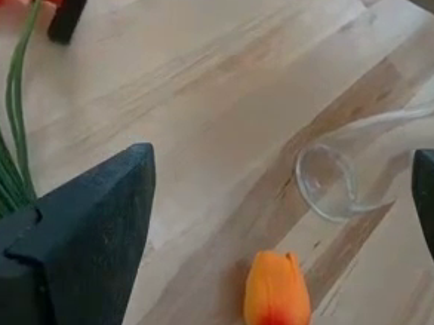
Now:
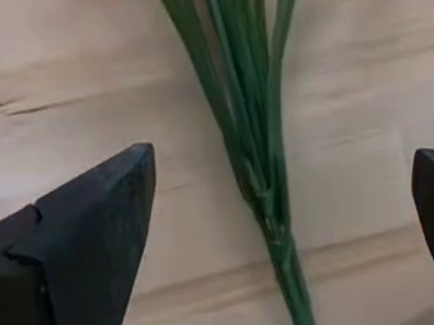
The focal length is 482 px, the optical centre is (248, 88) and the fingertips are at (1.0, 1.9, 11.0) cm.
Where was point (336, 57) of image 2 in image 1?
[58, 158]
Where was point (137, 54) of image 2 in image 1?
out of view
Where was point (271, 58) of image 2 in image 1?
[20, 170]
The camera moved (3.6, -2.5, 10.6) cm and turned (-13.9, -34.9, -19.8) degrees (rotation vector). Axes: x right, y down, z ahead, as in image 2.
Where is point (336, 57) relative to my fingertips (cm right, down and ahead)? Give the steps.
Match in image 1: (58, 158)
Lens distortion: small
Without the rotation = (58, 158) rotated by (13.9, 34.9, 19.8) degrees = (367, 24)
Shift in y = 24 - 57 = -33 px
Pixels from centre = 24 - 88 = -64 px
Depth = (focal length * move down - pixels from centre * move ahead) / shift = (482 * (-2.5) - (-64) * 10.6) / (-33) = (-1205 - (-678.4)) / (-33) = -526.6 / (-33) = 16.0 cm
Right of the camera = (x - centre x) * depth / focal length = (336 - 248) * 16.0 / 482 = 2.9 cm
Down from the camera = (y - centre y) * depth / focal length = (57 - 88) * 16.0 / 482 = -1.0 cm
Offset = (right, down, depth) - fingertips = (2.9, -1.0, 16.0) - (1.0, 1.9, 11.0) = (1.9, -2.9, 5.0) cm
Between the fingers? no
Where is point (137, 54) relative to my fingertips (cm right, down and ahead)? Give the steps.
Match in image 1: out of view, so can't triangulate
Depth: about 15.6 cm
Right of the camera = (x - centre x) * depth / focal length = (137 - 248) * 15.6 / 482 = -3.6 cm
Down from the camera = (y - centre y) * depth / focal length = (54 - 88) * 15.6 / 482 = -1.1 cm
Offset = (right, down, depth) - fingertips = (-3.6, -1.1, 15.6) - (1.0, 1.9, 11.0) = (-4.6, -3.0, 4.6) cm
Between the fingers? no
